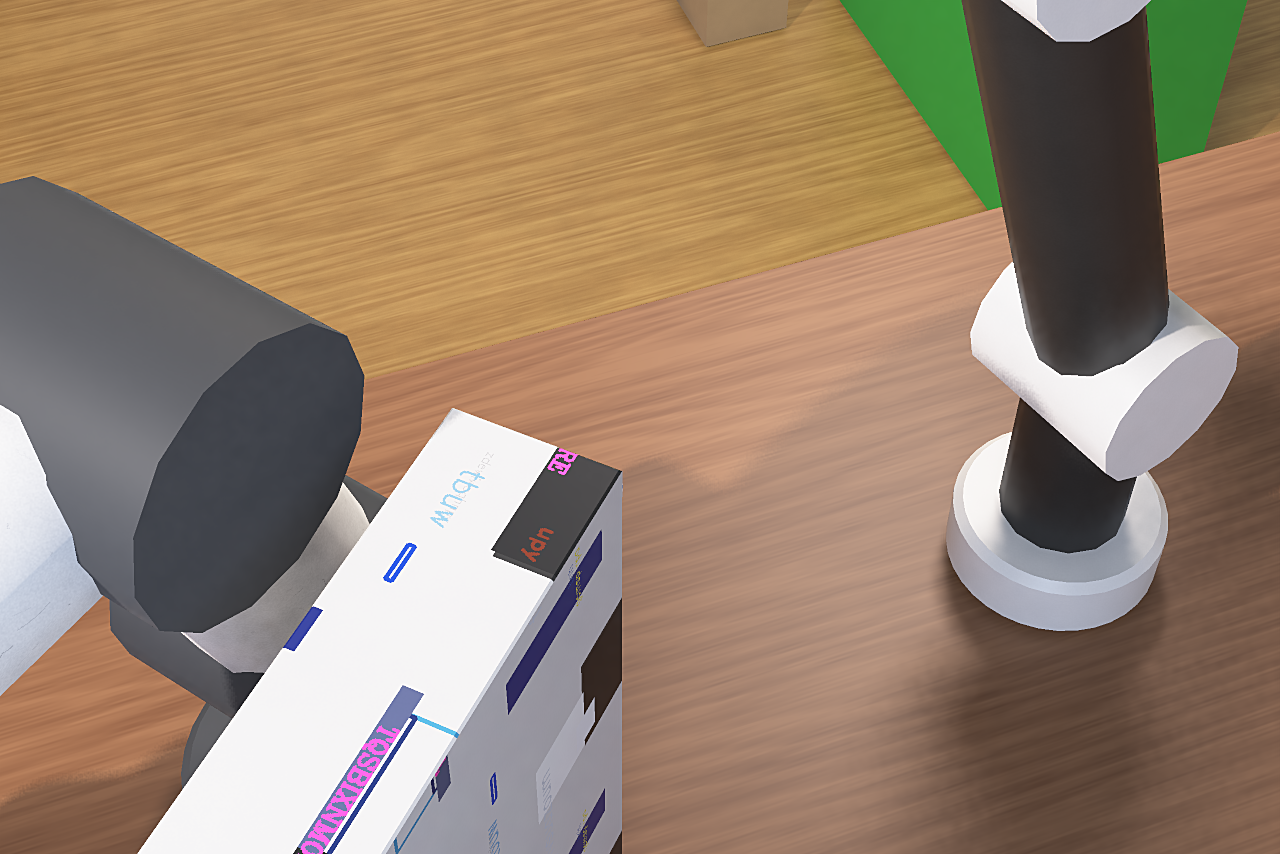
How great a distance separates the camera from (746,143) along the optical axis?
6.801 ft

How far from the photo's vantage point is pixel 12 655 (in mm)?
551

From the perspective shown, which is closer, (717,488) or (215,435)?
(215,435)

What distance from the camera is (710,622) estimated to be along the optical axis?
0.917 metres

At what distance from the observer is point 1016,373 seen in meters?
0.833

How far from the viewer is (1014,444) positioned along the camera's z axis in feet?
2.900

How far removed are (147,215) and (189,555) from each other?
4.920ft

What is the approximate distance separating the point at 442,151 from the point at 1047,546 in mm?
1267

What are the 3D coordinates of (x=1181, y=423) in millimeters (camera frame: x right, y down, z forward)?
(221, -1, 835)

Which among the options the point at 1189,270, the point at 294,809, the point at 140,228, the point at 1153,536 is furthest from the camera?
the point at 1189,270

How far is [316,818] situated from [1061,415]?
16.15 inches

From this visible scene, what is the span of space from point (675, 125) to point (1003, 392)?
1131 mm

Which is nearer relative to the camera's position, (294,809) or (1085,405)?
(294,809)

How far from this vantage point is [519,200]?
79.39 inches

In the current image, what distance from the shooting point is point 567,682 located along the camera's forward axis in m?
0.609

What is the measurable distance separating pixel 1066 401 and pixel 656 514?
221 mm

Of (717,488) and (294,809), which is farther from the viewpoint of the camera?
(717,488)

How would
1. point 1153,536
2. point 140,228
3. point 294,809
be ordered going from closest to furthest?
point 294,809 < point 140,228 < point 1153,536

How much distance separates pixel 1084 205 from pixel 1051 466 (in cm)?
18.7

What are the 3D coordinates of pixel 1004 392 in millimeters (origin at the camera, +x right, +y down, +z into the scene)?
(179, -17, 1007)

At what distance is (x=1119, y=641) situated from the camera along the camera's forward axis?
0.912 meters

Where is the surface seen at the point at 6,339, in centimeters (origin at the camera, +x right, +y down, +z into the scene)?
(-17.1, -2.4, 55.3)

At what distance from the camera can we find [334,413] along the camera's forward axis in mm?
597
